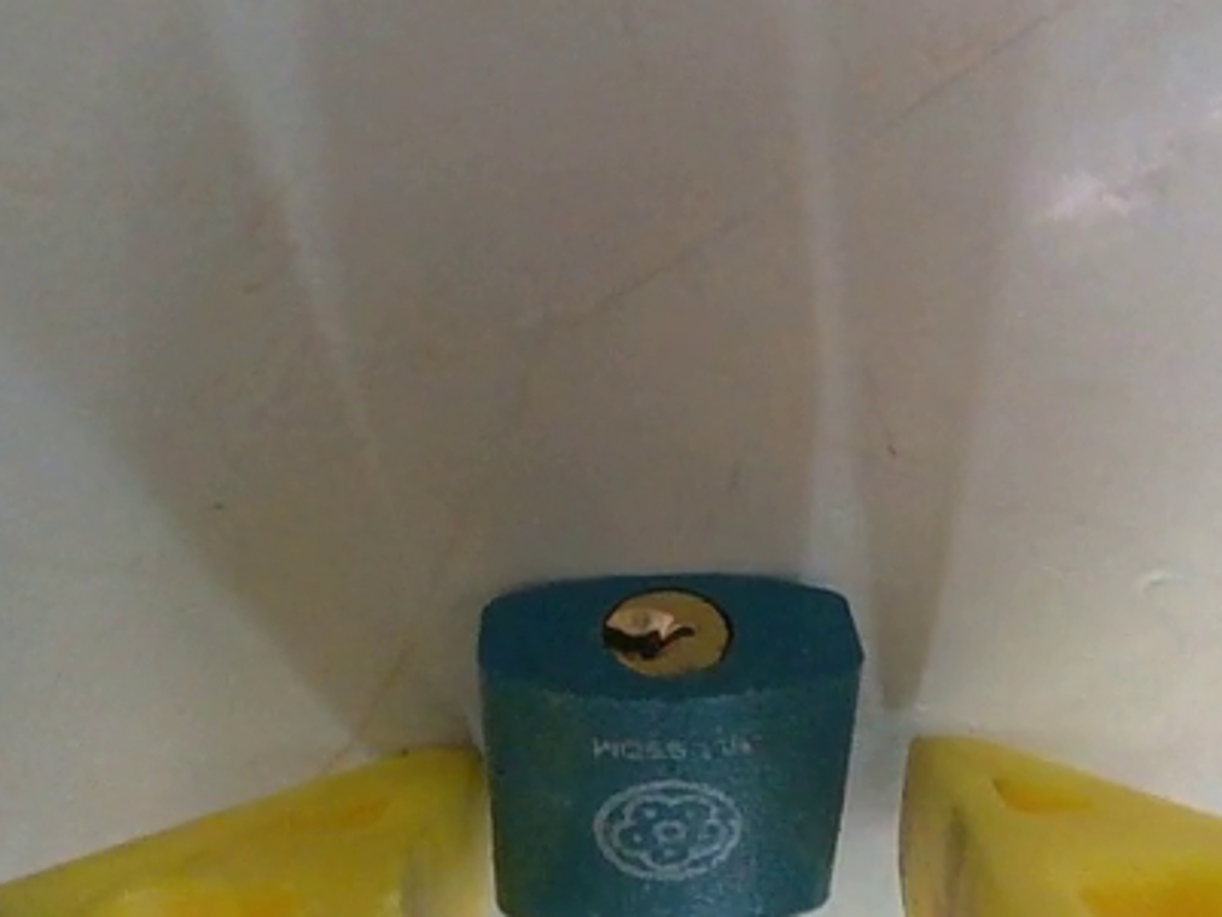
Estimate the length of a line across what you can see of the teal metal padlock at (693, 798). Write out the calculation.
True span ≈ 2.3 cm
Endpoints: (492, 798), (842, 798)
Apparent span = 842 − 492 = 350 px
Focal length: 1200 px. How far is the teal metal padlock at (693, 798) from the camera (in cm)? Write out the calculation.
Distance from the camera = focal length × true span / apparent span = 1200 × 2.3 / 350 = 7.9 cm
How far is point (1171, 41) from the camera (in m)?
0.07
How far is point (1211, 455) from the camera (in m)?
0.08
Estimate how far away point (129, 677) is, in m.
0.08
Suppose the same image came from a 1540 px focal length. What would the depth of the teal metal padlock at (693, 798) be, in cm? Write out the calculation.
Distance from the camera = focal length × true span / apparent span = 1540 × 2.3 / 350 = 10.1 cm
